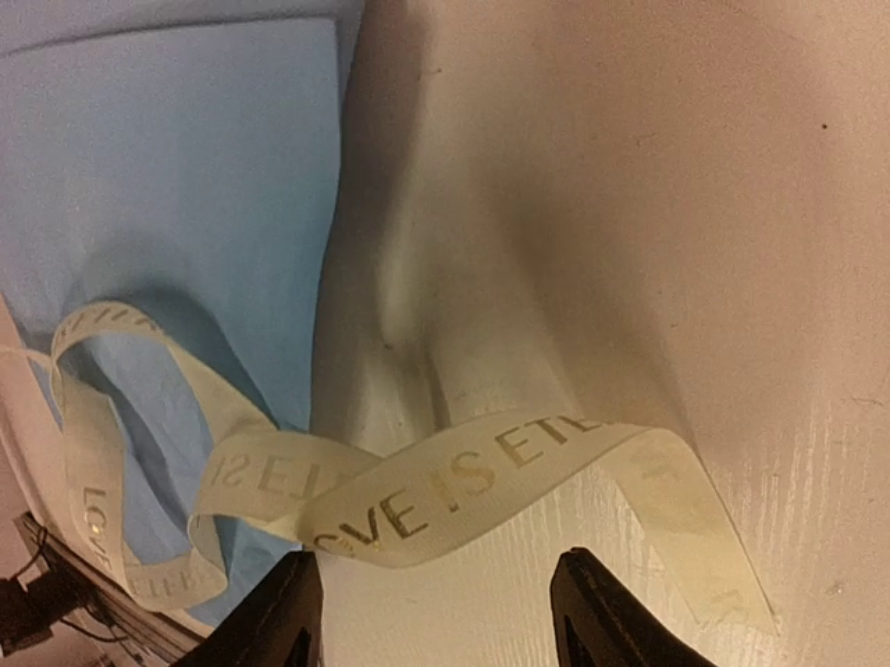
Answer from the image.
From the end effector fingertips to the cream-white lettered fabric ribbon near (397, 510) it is 2 centimetres.
